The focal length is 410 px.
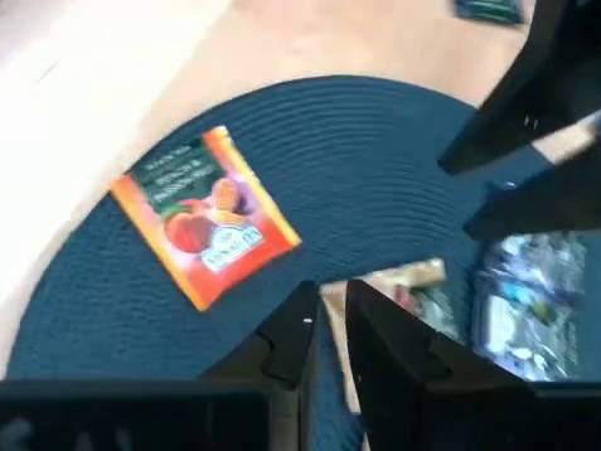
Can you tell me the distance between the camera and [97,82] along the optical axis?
21.7 centimetres

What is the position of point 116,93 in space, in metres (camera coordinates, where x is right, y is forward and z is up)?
(-0.099, 0.218, 0.071)

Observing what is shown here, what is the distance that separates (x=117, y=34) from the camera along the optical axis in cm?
22.9

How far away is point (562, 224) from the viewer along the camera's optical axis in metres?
0.140

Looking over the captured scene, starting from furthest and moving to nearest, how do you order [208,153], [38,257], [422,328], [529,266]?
[529,266]
[208,153]
[38,257]
[422,328]

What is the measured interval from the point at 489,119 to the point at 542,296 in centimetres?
14.6

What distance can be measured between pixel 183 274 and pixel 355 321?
12.6cm

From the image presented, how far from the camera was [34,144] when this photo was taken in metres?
0.198

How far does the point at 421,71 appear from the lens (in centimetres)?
28.5

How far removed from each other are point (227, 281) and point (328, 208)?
70mm

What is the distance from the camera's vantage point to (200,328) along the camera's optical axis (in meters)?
0.195

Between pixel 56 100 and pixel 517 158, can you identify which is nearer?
pixel 56 100

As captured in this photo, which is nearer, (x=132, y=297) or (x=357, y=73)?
(x=132, y=297)

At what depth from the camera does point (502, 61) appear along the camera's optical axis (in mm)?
313

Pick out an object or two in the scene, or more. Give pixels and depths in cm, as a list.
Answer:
- orange sachet (206,232): 20.9 cm

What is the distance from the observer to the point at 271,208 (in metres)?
0.223

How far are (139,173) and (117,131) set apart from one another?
0.026 meters

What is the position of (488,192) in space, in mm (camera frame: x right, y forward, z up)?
(123, 268, 22)
